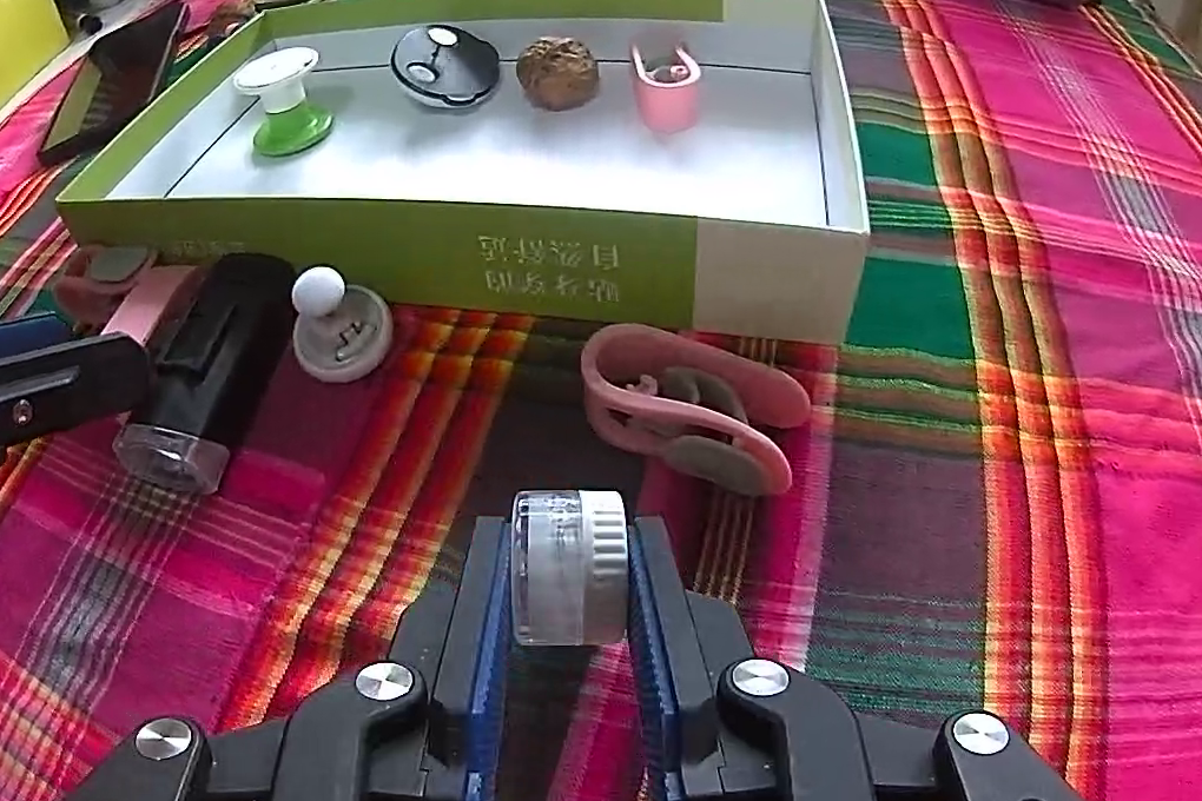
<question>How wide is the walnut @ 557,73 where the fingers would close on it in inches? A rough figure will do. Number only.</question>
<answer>1</answer>
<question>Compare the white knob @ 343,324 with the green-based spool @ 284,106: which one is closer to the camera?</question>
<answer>white knob</answer>
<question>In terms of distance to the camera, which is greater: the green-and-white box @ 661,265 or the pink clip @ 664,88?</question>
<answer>pink clip</answer>
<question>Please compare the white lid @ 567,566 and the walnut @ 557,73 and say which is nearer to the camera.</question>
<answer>white lid</answer>
